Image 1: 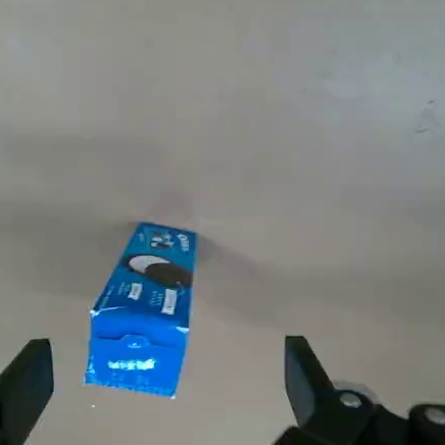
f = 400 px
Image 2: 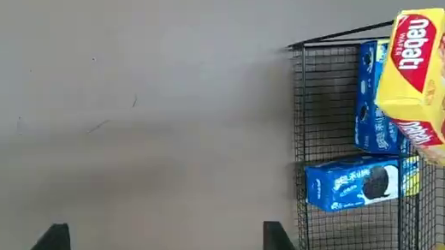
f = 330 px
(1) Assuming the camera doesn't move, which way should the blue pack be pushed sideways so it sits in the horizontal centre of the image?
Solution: Left.
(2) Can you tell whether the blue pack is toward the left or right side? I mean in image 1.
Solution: Left.
